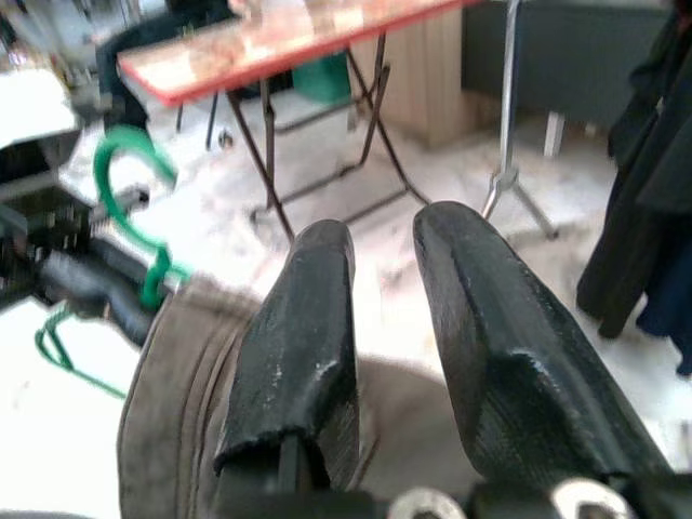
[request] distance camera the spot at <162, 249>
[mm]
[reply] 203 mm
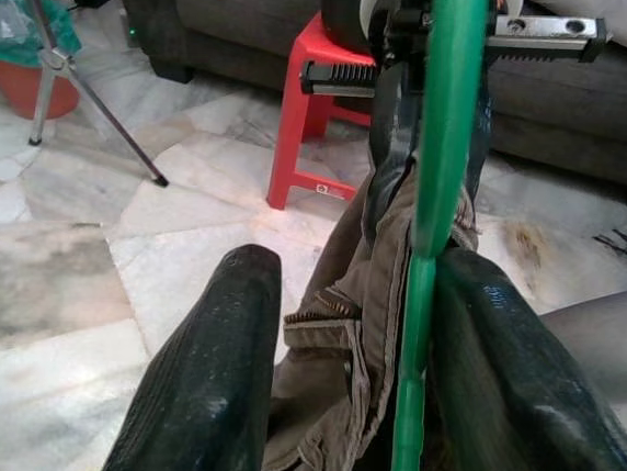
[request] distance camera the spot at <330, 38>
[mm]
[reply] 869 mm
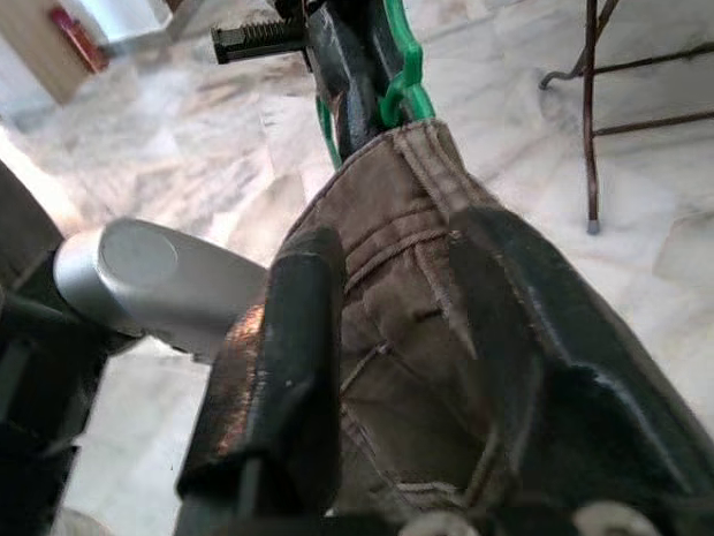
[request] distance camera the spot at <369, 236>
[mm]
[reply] 123 mm
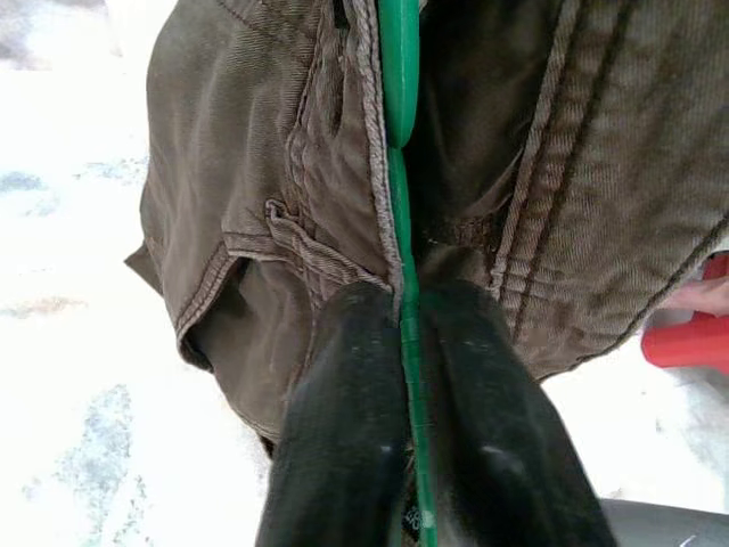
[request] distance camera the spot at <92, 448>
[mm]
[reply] 632 mm
